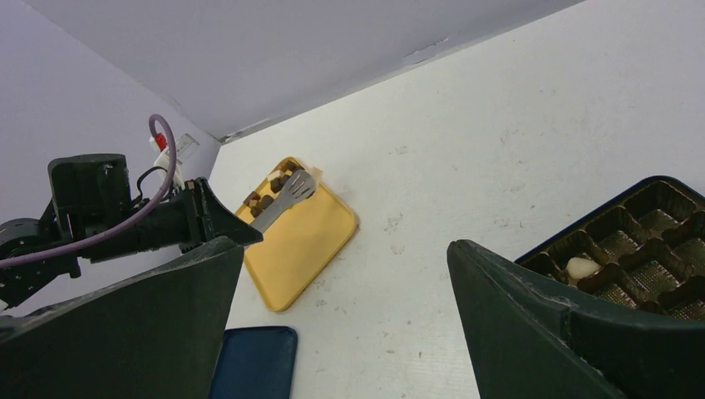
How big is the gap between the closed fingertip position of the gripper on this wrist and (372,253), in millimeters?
426

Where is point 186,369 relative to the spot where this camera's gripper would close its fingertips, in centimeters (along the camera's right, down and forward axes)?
(-4.3, 3.0, -4.8)

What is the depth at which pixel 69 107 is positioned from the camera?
0.784m

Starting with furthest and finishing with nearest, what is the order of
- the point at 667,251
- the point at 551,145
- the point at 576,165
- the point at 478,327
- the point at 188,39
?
the point at 188,39 → the point at 551,145 → the point at 576,165 → the point at 667,251 → the point at 478,327

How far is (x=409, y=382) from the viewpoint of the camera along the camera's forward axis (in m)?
0.440

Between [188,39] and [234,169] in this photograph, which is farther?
[234,169]

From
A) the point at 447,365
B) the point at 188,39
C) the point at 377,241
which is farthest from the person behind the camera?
the point at 188,39

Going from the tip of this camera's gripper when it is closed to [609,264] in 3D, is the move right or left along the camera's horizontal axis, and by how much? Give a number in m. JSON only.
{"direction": "right", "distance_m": 0.261}

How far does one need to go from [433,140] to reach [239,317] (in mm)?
472

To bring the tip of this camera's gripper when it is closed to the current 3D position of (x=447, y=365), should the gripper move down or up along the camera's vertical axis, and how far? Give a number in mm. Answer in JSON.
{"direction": "down", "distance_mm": 179}

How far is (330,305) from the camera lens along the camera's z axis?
0.565 metres

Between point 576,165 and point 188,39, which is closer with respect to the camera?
point 576,165

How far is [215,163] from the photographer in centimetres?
102.6

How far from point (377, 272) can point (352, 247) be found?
0.069 meters

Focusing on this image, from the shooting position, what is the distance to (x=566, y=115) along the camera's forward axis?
1.641 feet

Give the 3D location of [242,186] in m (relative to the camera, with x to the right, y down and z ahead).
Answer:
(-0.263, -0.030, 0.883)

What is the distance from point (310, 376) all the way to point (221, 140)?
31.70 inches

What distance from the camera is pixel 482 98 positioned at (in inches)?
23.60

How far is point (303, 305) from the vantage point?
0.593 m

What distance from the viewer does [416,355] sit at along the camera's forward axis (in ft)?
1.485

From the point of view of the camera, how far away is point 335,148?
0.754m

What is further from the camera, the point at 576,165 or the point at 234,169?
the point at 234,169

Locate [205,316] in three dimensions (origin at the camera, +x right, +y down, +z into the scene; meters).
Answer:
(-0.046, 0.037, 0.114)

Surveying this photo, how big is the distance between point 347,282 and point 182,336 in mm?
479

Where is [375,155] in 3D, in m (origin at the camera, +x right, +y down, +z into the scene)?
(0.047, -0.082, 0.677)

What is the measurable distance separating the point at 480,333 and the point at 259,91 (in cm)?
90.5

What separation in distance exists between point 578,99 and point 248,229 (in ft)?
1.625
